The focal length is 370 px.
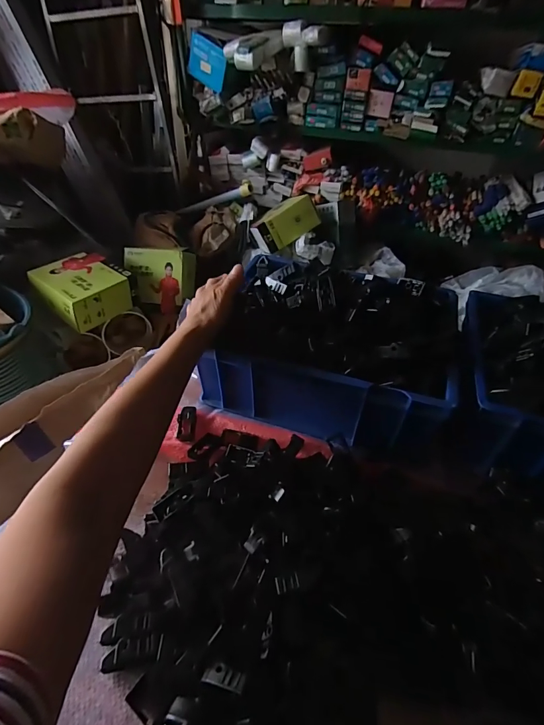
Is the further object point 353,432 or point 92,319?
point 92,319

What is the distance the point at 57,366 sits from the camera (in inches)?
51.61

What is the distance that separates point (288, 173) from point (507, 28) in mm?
859

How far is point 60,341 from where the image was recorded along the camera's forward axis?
1207mm

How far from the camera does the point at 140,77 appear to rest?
5.769ft

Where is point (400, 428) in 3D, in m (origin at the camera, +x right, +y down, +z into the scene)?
(0.156, 0.081, 0.454)

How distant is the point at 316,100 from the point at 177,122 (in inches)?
24.47

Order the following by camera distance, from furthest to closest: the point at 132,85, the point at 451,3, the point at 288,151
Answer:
1. the point at 132,85
2. the point at 288,151
3. the point at 451,3

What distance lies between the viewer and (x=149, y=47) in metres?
1.430

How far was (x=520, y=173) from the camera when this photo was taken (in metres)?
1.536

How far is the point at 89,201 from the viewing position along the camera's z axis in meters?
1.684

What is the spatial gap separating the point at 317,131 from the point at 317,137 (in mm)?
20

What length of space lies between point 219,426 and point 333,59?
1473 millimetres

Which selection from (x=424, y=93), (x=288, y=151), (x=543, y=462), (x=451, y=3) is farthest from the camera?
(x=288, y=151)

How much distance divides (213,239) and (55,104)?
68.0 cm

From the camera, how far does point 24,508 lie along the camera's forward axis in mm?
248

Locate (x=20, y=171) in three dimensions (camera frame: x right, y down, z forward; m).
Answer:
(-0.838, -0.637, 1.246)

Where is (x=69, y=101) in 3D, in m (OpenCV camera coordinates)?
(-0.711, -0.915, 1.308)

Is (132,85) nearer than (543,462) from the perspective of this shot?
No

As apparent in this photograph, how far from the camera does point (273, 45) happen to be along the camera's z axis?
1345 mm

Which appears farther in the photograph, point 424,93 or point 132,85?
point 132,85

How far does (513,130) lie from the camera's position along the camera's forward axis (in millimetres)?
1314

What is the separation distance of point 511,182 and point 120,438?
1.838 meters
